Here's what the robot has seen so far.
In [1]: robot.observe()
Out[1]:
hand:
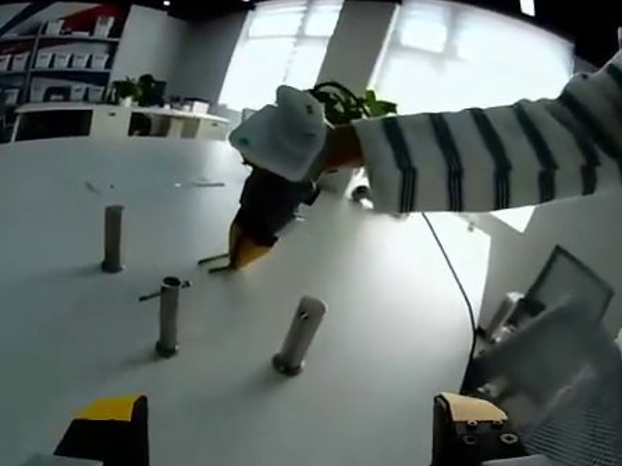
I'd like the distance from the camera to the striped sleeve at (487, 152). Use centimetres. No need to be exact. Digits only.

24

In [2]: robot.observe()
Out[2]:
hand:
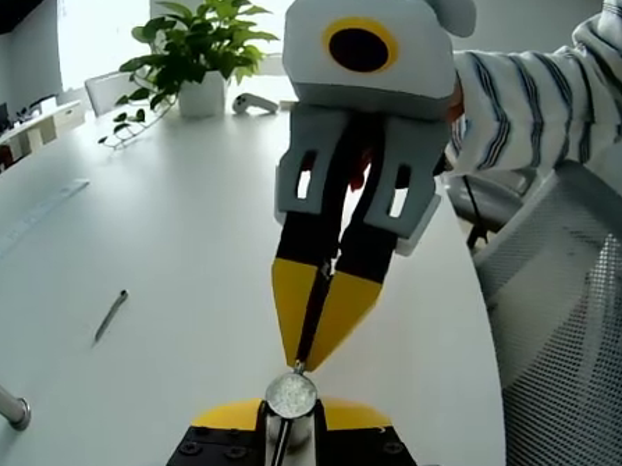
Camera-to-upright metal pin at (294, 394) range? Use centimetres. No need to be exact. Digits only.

10

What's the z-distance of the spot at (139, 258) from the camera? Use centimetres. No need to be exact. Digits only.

25

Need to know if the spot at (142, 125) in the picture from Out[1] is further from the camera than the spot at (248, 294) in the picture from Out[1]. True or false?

true

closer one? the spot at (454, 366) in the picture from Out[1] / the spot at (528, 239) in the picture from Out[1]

spot at (454, 366) in the picture from Out[1]

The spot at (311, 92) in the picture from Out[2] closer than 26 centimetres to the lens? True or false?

true

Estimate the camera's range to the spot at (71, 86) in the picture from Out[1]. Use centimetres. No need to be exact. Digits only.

328

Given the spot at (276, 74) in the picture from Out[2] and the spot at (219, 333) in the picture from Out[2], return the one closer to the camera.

spot at (219, 333) in the picture from Out[2]

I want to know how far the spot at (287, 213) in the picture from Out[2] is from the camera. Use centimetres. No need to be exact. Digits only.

14

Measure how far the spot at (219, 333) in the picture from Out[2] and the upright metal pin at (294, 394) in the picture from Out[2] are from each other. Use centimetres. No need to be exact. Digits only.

11

